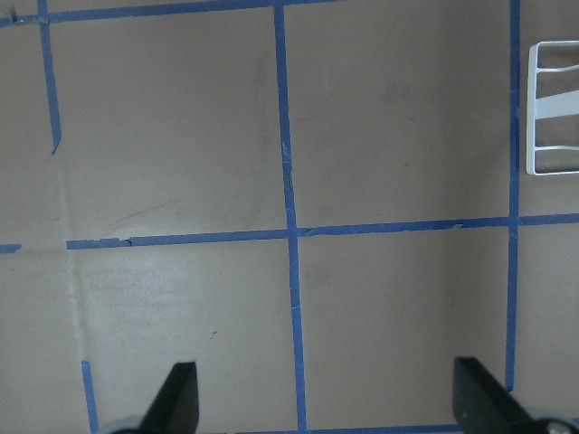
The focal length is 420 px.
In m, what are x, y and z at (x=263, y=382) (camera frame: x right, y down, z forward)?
(-0.032, 0.191, 0.484)

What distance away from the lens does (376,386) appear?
0.48 m

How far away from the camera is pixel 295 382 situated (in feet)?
1.59

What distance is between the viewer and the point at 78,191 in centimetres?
45.7

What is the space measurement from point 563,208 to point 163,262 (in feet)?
1.43

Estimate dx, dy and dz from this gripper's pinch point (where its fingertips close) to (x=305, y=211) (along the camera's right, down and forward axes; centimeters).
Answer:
(0.3, -6.4, 29.4)

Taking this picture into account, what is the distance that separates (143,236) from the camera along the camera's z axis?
0.46 metres

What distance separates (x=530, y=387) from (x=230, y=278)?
0.36 meters

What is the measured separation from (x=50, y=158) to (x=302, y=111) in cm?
27.6

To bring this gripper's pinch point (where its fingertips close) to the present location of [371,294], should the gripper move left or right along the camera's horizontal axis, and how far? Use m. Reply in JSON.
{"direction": "right", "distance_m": 0.077}

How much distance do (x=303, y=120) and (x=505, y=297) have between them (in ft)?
0.96

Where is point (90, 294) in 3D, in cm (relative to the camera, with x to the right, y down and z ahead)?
(-22.6, 8.7, 47.3)

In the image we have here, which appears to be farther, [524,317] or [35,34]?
[524,317]

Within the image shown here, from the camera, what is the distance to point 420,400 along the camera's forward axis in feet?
1.59

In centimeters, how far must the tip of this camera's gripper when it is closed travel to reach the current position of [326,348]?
33.1

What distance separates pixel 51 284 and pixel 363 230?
1.162ft

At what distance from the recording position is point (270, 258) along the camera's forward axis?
463 mm

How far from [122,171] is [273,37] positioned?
0.698 ft

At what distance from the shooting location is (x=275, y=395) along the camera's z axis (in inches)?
19.15

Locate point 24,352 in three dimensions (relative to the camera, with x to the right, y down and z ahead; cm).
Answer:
(-30.9, 15.7, 48.5)

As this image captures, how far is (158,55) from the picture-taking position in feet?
1.42

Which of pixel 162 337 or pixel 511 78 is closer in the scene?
pixel 511 78

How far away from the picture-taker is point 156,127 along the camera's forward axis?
1.459 feet

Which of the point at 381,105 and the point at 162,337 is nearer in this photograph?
the point at 381,105

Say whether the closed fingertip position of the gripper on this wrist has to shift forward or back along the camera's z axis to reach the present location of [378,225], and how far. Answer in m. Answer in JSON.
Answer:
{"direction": "forward", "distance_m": 0.295}
